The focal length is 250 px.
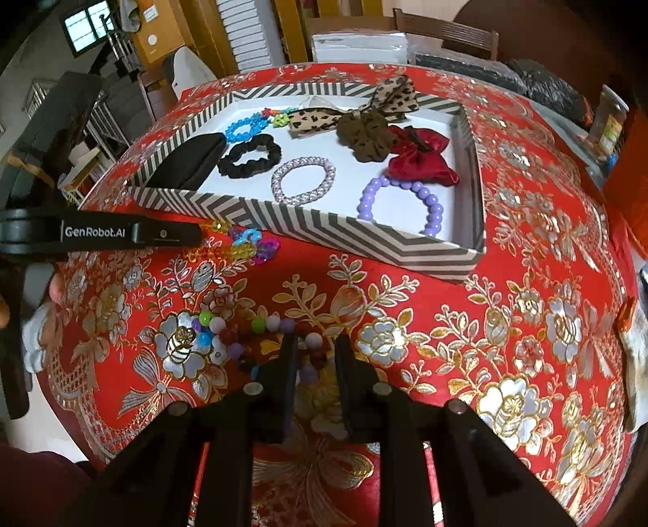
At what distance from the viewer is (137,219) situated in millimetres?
101

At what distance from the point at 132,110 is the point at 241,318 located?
10.124 feet

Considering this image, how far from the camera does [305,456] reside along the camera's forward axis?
10.7 cm

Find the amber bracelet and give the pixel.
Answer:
(238, 248)

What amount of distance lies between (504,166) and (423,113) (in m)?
0.115

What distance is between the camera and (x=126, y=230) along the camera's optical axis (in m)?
0.096

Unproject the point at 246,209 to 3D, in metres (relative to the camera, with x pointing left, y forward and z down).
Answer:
(0.045, 0.158, -0.046)

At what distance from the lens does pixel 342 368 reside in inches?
3.73

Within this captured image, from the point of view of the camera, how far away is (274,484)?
100mm

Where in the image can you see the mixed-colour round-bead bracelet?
(240, 333)

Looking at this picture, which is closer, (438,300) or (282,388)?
(282,388)

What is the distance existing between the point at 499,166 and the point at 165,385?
1.167 ft

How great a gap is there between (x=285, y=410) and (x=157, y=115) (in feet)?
5.002

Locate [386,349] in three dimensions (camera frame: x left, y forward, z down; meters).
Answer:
(-0.041, 0.129, 0.039)

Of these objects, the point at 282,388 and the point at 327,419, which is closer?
the point at 282,388

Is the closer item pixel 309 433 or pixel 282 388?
pixel 282 388

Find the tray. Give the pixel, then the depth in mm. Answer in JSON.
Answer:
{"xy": [324, 230], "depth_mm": 147}

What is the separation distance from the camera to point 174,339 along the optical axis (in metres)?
0.150

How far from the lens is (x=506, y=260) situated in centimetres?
14.0

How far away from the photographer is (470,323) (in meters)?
0.126
